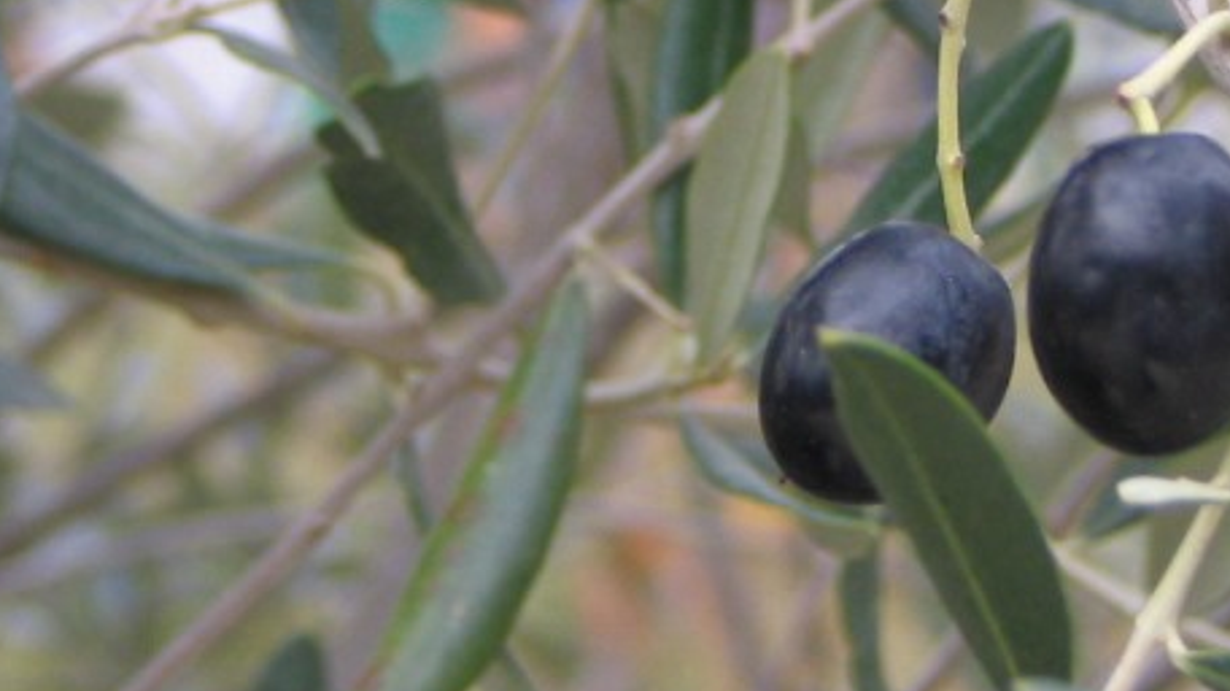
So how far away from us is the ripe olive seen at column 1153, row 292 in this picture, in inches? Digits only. 9.8
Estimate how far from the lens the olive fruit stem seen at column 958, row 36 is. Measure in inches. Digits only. 10.4
